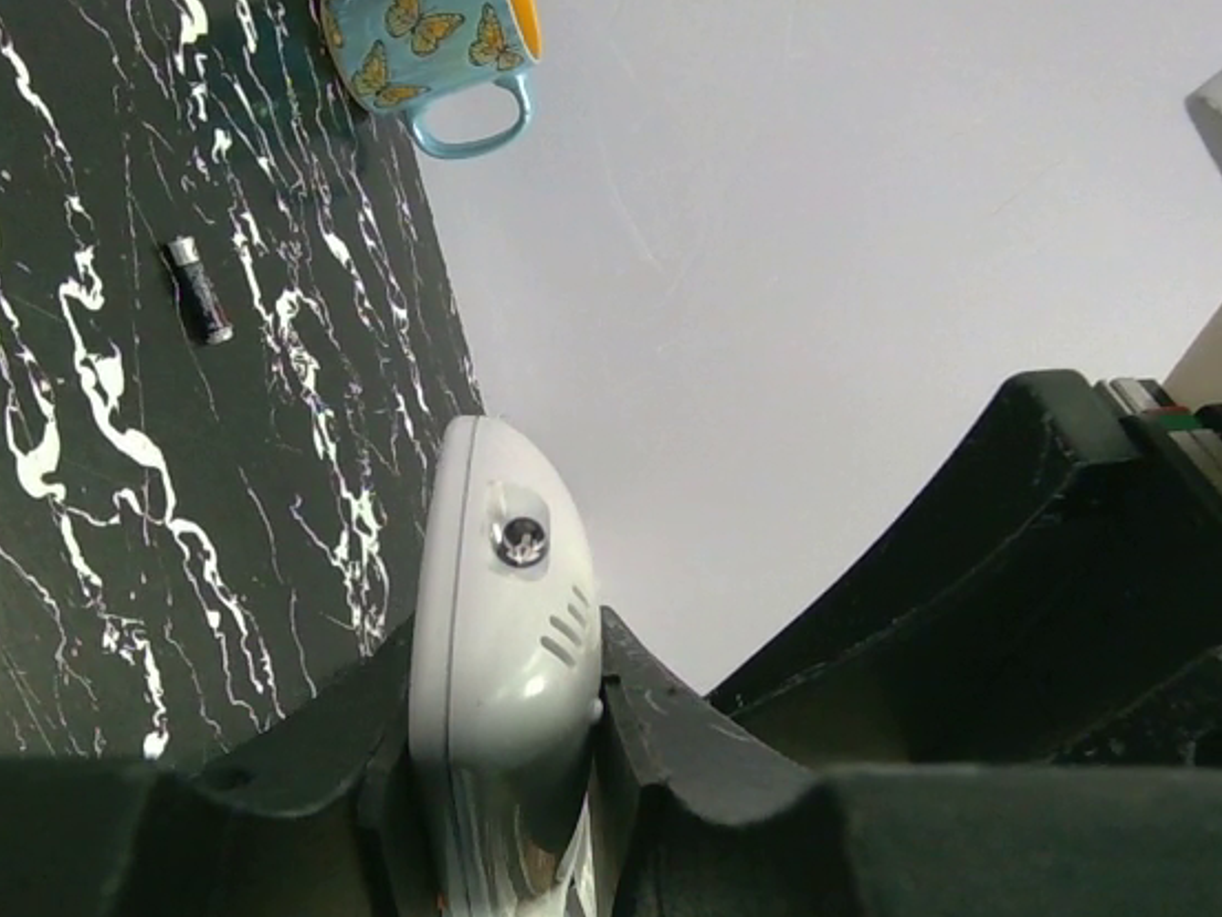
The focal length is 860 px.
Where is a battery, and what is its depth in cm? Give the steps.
Pixel: (182, 250)
Edge pixels: (177, 237), (221, 341)
Size in the image = √((221 - 177)² + (341 - 237)²) = 113 px
Actual size ≈ 4.3 cm
Distance = focal length · actual size / size in the image = 860 · 4.3 / 113 = 32.7 cm
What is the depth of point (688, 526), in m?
0.758
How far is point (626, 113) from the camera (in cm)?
65.4
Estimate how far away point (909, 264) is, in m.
0.646
